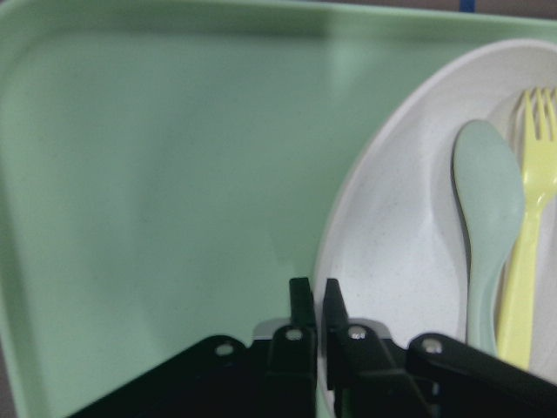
Input: What depth would a depth sensor at the camera report for the spot at x=76, y=193?
1) 5.9 inches
2) 9.6 inches
Output: 1) 5.9 inches
Input: Tell me how far into the scene the spot at x=501, y=160 sits, measured from the camera.
1) 4.7 inches
2) 2.6 inches
3) 1.5 inches
4) 8.3 inches
Output: 4) 8.3 inches
Input: the depth at the spot at x=385, y=331?
1) 1.5 inches
2) 2.7 inches
3) 0.9 inches
4) 4.6 inches
Output: 4) 4.6 inches
Input: Camera-to-spot at x=529, y=234 range?
1) 6.1 inches
2) 9.5 inches
3) 3.9 inches
4) 2.5 inches
Output: 2) 9.5 inches
Input: Quick check: how far is the spot at x=381, y=177 from the spot at x=529, y=234?
1) 10.0 inches
2) 2.3 inches
3) 4.8 inches
Output: 3) 4.8 inches
Input: What's the camera's distance to the spot at x=381, y=177?
1) 4.1 inches
2) 2.4 inches
3) 1.3 inches
4) 7.1 inches
Output: 4) 7.1 inches
Input: Say the depth of the spot at x=62, y=337.
1) 1.3 inches
2) 6.1 inches
3) 3.6 inches
4) 2.2 inches
Output: 2) 6.1 inches
